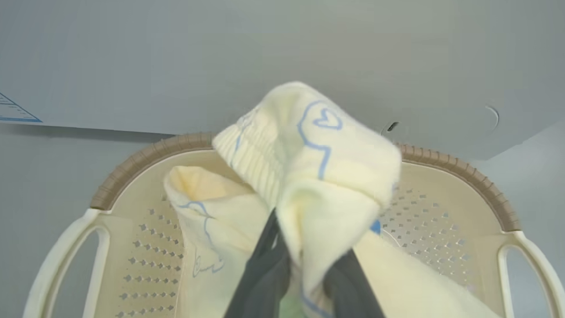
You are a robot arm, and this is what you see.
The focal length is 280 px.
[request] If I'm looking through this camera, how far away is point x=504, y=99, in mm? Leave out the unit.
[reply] 239
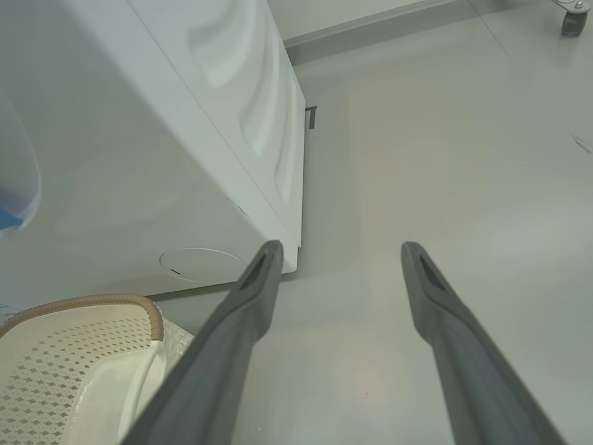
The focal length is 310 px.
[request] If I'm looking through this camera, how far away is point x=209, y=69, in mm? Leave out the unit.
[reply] 314
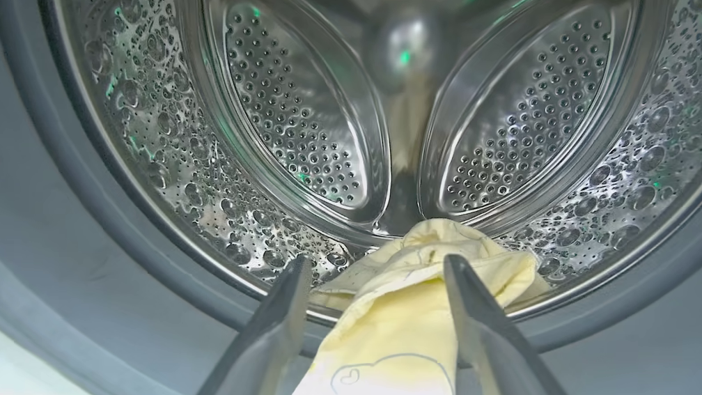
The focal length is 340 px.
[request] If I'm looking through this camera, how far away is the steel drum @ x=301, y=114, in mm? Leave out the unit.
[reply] 458
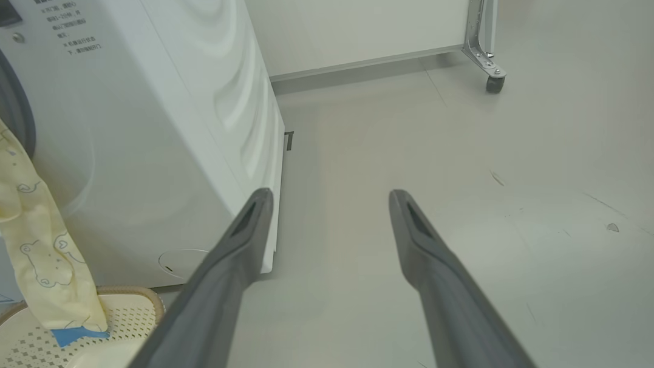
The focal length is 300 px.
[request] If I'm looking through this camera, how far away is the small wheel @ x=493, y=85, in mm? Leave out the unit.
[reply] 820
